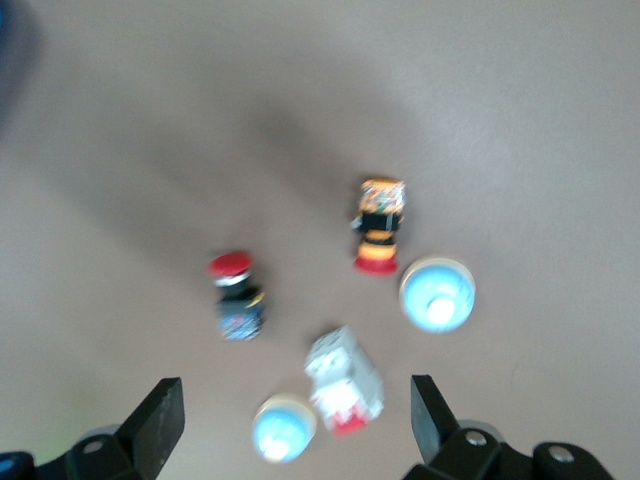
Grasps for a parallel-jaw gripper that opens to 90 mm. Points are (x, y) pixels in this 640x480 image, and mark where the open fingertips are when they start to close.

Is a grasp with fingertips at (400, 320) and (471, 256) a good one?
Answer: Yes

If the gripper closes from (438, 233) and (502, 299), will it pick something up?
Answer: No

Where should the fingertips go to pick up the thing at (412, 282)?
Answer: [[391, 301], [482, 279]]

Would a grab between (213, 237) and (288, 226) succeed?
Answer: No

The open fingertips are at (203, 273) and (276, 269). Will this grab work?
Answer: Yes

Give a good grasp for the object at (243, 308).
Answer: [[214, 292], [271, 292]]

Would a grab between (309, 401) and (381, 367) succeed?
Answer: Yes

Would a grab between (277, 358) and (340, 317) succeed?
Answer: No

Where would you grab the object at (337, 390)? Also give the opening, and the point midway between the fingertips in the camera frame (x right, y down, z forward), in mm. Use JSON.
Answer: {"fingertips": [[309, 397], [374, 359]], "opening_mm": 77, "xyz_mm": [17, 127, 355]}

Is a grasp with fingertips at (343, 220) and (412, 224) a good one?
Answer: Yes

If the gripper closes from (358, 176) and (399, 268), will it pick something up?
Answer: Yes

